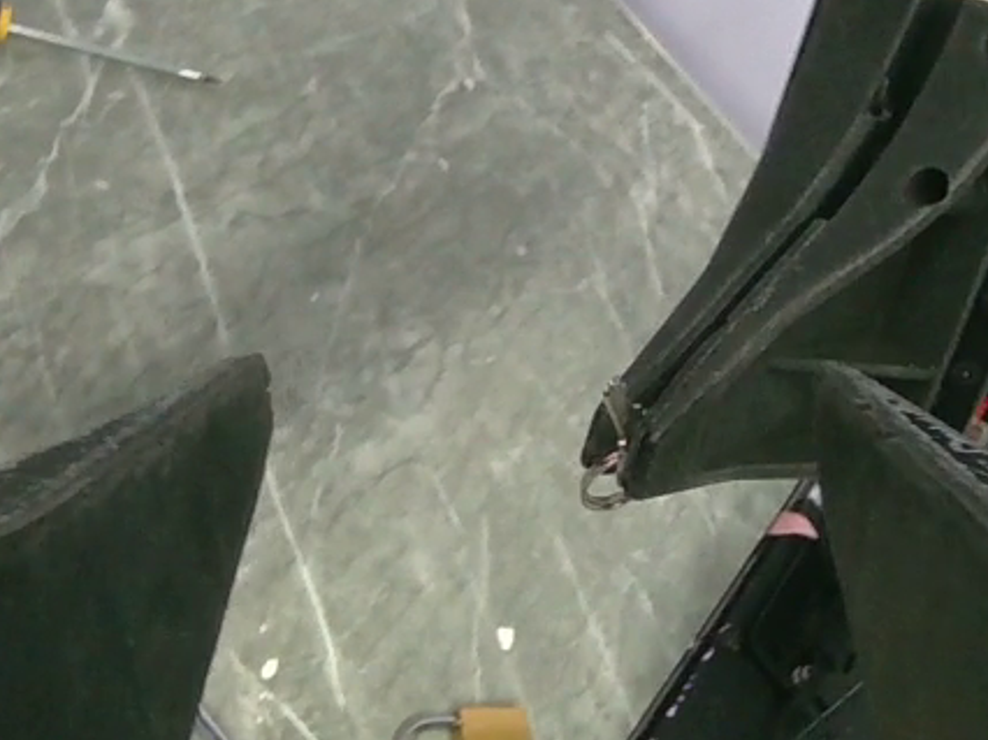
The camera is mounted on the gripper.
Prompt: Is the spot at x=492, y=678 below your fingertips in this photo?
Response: Yes.

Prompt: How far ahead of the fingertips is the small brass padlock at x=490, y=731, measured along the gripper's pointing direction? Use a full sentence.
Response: Along where the gripper points, the separation between its tips and the small brass padlock at x=490, y=731 is 0.028 m.

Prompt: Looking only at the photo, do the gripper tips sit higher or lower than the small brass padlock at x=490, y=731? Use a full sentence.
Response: In the photo, the gripper tips appear higher than the small brass padlock at x=490, y=731.

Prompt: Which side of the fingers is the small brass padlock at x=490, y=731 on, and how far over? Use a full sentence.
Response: The arm's lateral step to align the jaws with the small brass padlock at x=490, y=731 is 0.031 m left.

